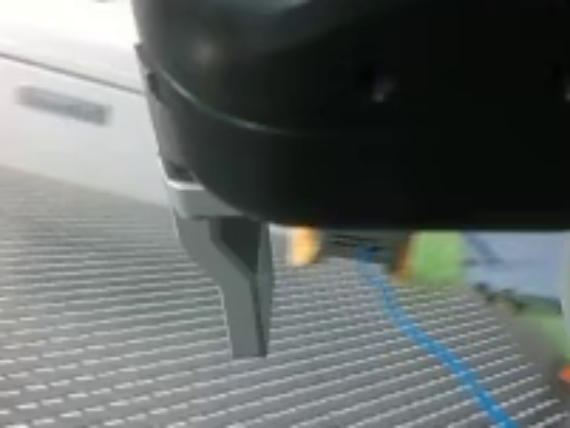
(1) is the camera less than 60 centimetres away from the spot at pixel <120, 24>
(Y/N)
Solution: N
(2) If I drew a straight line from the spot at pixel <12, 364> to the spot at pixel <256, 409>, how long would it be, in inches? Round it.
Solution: Measured in 3D, the distance from the spot at pixel <12, 364> to the spot at pixel <256, 409> is 5 inches.
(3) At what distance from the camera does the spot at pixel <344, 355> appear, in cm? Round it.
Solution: From where the picture was taken, the spot at pixel <344, 355> is about 58 centimetres away.
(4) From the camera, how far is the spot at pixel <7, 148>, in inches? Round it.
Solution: The camera sees the spot at pixel <7, 148> at a depth of 51 inches.
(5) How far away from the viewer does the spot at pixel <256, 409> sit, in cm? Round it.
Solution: The z-distance from the camera to the spot at pixel <256, 409> is 47 centimetres.
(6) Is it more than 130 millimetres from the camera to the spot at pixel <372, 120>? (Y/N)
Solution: N
